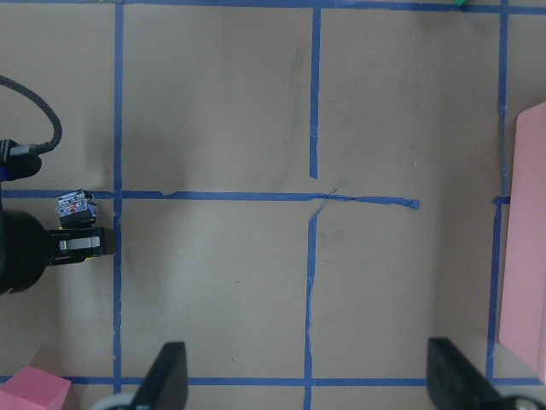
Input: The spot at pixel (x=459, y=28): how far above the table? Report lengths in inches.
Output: Its height is 0.0 inches.
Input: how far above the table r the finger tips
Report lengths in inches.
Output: The drop is 13.0 inches.
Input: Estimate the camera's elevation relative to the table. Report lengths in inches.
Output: The camera is at 19.2 inches.
